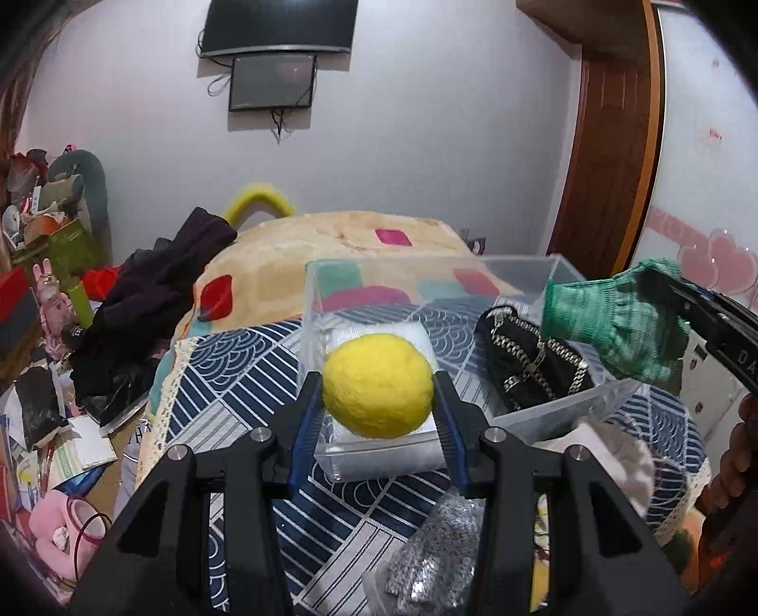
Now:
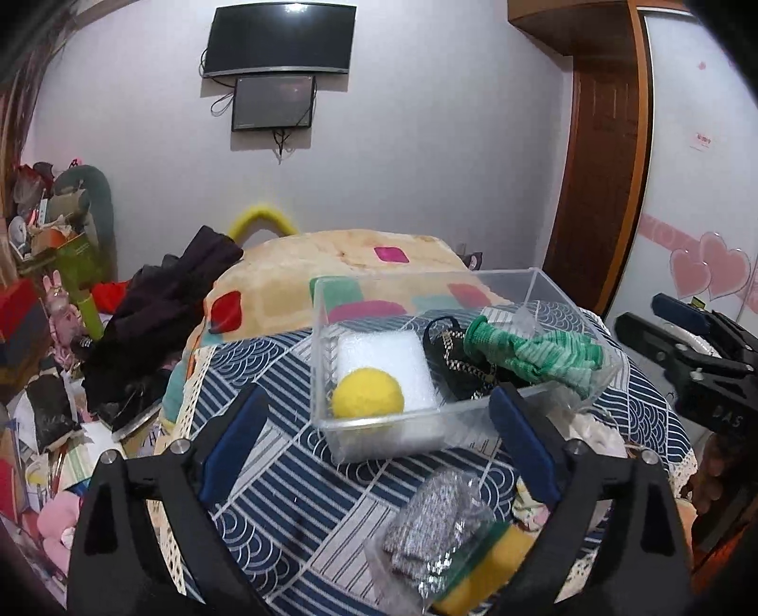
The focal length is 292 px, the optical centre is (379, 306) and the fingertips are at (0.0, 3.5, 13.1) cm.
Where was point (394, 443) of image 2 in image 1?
[397, 461]
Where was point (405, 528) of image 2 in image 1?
[413, 568]
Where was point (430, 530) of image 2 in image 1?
[442, 572]
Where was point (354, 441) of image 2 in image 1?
[349, 460]
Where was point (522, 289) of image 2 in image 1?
[540, 279]
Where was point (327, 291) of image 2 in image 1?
[322, 276]
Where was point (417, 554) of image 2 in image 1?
[426, 600]
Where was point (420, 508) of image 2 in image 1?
[431, 544]
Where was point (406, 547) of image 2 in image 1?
[413, 592]
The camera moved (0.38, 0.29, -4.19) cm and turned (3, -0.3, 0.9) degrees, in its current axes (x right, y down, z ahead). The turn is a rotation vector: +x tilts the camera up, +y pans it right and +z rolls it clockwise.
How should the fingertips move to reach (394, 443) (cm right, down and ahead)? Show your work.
Same point in image 1: (397, 461)
Lens distortion: too large to triangulate
Estimated depth ≈ 18.8 cm
Right of the camera ≈ 1.0 cm
Down from the camera ≈ 9.6 cm
Offset = (right, down, depth) - fingertips = (1.0, 9.6, 18.8) - (0.0, 3.5, 13.1) = (1.0, 6.1, 5.7) cm
If I closed now, would that point be between the fingertips? no
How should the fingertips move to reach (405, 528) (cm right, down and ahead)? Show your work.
Same point in image 1: (413, 568)
Lens distortion: too large to triangulate
Estimated depth ≈ 12.9 cm
Right of the camera ≈ 1.5 cm
Down from the camera ≈ 12.5 cm
Offset = (right, down, depth) - fingertips = (1.5, 12.5, 12.9) - (0.0, 3.5, 13.1) = (1.5, 9.0, -0.2) cm
If I closed now, would that point be between the fingertips? no
